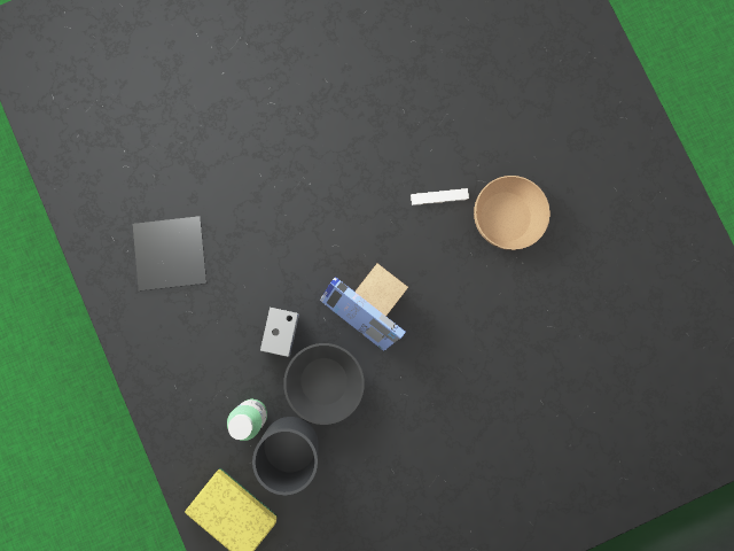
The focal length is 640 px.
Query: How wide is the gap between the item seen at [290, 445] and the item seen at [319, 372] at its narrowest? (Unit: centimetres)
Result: 0.7 centimetres
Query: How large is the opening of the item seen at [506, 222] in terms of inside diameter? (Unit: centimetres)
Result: 10.6 centimetres
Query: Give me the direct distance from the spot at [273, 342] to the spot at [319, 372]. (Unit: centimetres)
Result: 8.9 centimetres
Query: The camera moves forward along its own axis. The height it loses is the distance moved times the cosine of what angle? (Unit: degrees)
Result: 6 deg
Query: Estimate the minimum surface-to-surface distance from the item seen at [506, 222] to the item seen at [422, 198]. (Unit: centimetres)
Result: 1.6 centimetres
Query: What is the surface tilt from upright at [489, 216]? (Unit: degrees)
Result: 90 deg
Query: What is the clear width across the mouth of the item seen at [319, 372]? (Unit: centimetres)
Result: 10.7 centimetres
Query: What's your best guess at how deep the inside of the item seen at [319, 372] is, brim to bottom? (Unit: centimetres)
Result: 4.2 centimetres
